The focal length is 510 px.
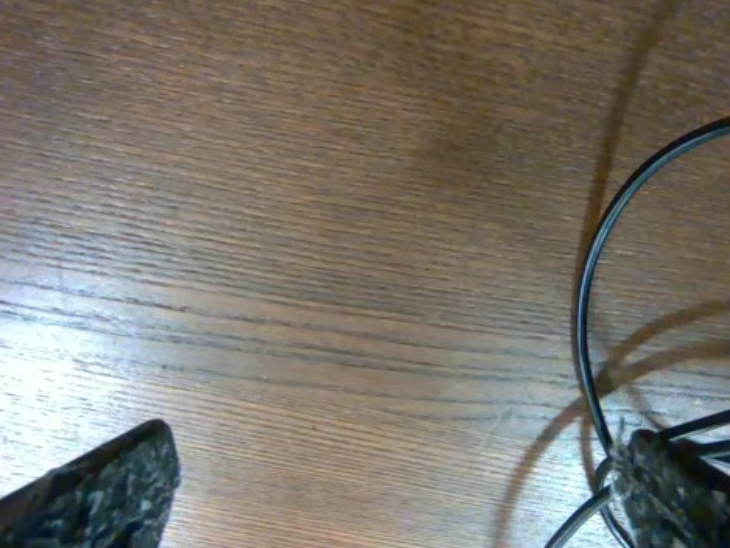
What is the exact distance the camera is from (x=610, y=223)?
0.435 feet

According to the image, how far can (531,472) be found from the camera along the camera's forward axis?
166 millimetres

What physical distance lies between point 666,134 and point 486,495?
0.128m

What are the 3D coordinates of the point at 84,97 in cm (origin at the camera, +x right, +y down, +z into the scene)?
(-7.3, -4.6, 13.8)

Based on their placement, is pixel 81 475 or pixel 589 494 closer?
pixel 81 475

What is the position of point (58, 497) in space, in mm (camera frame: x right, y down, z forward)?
(-39, 29, 68)

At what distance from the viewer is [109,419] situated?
0.578ft

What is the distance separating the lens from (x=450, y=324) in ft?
0.492

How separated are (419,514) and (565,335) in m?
0.084

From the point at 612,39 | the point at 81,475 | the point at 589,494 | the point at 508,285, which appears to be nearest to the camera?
the point at 81,475

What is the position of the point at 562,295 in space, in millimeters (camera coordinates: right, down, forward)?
(58, 6, 142)

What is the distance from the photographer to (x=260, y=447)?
0.174 m

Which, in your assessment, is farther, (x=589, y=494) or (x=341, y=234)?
(x=589, y=494)

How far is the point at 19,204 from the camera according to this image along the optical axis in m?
0.152

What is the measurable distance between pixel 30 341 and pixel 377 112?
0.131 metres

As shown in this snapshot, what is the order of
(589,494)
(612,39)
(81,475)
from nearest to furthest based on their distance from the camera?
(81,475) < (612,39) < (589,494)

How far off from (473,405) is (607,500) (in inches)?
2.38

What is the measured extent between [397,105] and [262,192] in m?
0.044

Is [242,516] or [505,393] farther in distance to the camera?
[242,516]

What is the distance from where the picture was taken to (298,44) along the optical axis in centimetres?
12.7

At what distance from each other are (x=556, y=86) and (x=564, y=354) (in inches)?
3.04

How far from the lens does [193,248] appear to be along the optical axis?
15.0 centimetres

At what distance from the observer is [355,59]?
4.99 inches
